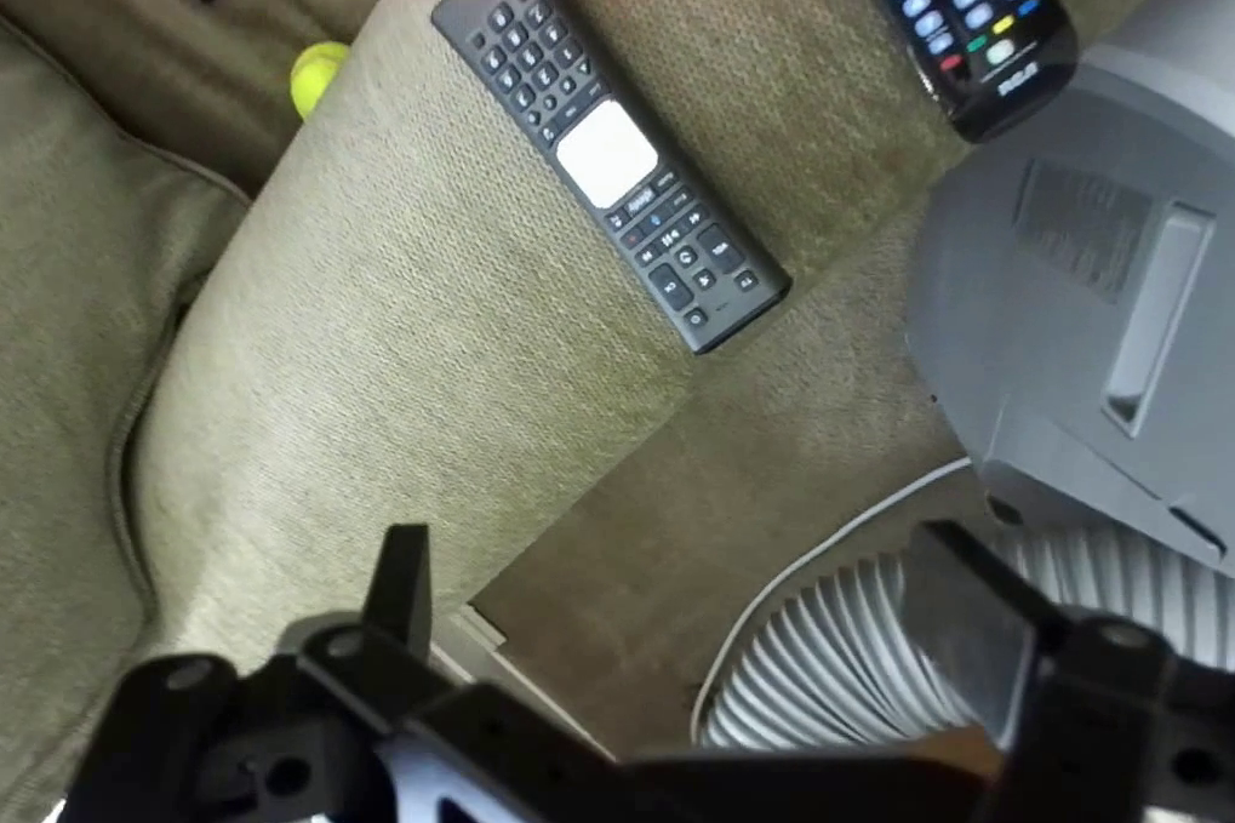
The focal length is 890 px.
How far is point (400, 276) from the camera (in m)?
0.449
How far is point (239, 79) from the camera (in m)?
0.708
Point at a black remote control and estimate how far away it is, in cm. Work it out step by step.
Pixel: (718, 283)
Endpoints: (567, 185), (654, 116)
Span in pixels = √((654 - 567)² + (185 - 116)²) = 111 px
Actual span ≈ 4.5 cm
Distance = focal length · actual span / span in pixels = 890 · 4.5 / 111 = 36.1 cm
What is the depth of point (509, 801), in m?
0.081
